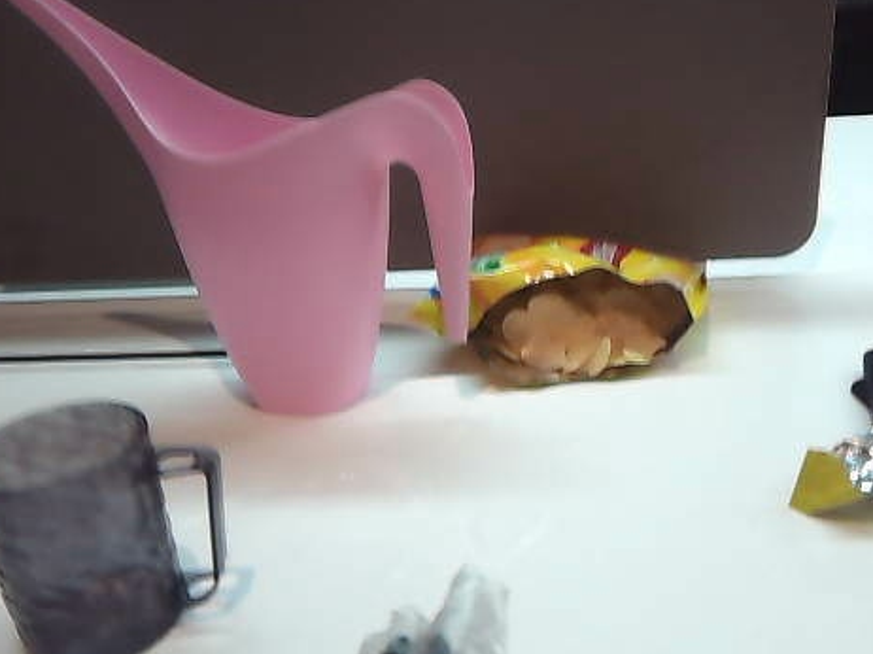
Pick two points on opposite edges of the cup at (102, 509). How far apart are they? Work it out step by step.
Real size ≈ 11.7 cm
Endpoints: (63, 407), (154, 640)
Size in pixels = sqrt((154 - 63)^2 + (640 - 407)^2) = 250 px
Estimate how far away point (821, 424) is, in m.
0.533
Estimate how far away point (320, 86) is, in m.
0.708
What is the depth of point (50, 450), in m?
0.401
